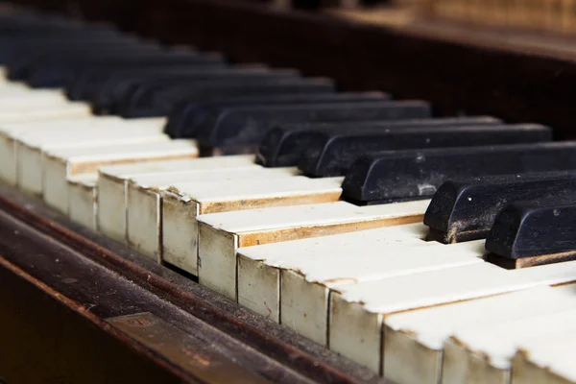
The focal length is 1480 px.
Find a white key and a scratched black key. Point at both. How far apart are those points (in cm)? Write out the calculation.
White key: pixel (336, 268), depth ≈ 36.1 cm
Scratched black key: pixel (390, 139), depth ≈ 47.5 cm
Difference in the image plane ≈ 4.1 cm
Depth difference = 47.5 − 36.1 = 11.4 cm
Straight-line distance = √(difference in the image plane² + depth difference²) = √(4.1² + 11.4²) = 12.1 cm
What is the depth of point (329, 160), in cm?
45.9
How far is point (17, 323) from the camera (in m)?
0.421
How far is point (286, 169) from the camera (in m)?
0.471
